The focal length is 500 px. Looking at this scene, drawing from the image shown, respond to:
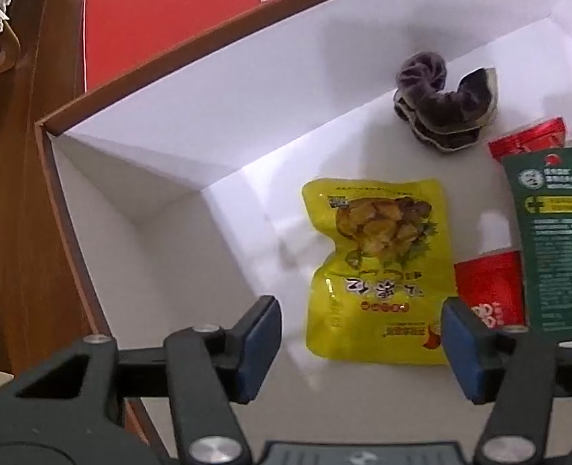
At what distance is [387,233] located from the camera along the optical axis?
25.5cm

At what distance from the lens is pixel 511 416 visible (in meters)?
0.066

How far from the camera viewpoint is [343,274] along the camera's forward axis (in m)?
0.252

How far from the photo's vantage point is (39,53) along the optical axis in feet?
4.128

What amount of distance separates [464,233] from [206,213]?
147 mm

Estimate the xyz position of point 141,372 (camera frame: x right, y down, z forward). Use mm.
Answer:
(-30, 28, 96)

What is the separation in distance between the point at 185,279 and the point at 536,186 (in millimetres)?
197

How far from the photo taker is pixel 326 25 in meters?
0.221

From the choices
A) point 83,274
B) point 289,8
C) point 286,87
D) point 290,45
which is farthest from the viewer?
point 286,87

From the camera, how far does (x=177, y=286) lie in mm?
275

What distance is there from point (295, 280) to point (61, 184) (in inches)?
5.24

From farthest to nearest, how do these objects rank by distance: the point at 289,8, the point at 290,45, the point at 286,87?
the point at 286,87, the point at 290,45, the point at 289,8

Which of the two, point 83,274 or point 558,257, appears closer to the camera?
point 83,274

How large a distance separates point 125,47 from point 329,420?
0.295 metres

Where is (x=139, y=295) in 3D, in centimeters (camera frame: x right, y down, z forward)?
(-6.9, 3.0, 22.8)

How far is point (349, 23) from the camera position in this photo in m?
0.227

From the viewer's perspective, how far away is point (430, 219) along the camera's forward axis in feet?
0.863

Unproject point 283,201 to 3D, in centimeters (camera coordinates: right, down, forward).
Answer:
(-0.2, -1.8, 28.7)

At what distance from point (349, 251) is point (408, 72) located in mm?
108

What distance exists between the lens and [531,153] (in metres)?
0.247

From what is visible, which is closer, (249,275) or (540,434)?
(540,434)

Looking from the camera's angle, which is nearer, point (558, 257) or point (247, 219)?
point (558, 257)

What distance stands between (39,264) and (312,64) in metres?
0.972
